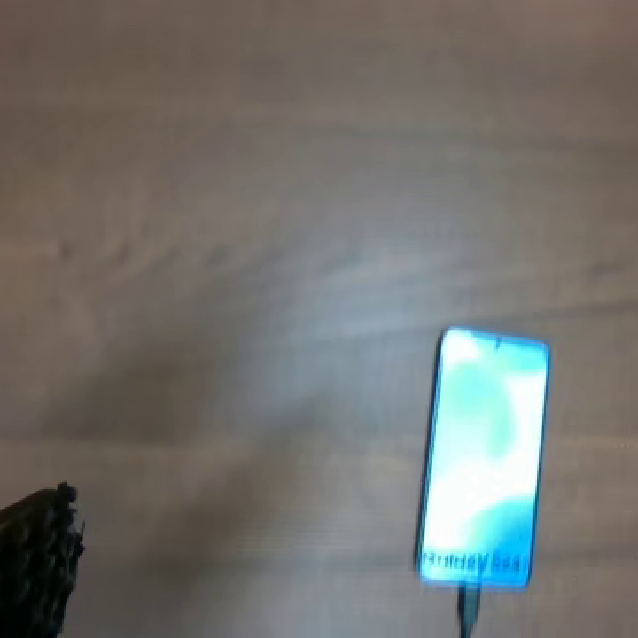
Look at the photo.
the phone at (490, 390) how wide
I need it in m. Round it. Approx. 0.08 metres.
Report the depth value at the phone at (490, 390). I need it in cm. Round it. Approx. 38 centimetres.
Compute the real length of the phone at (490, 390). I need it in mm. Approx. 159 millimetres.
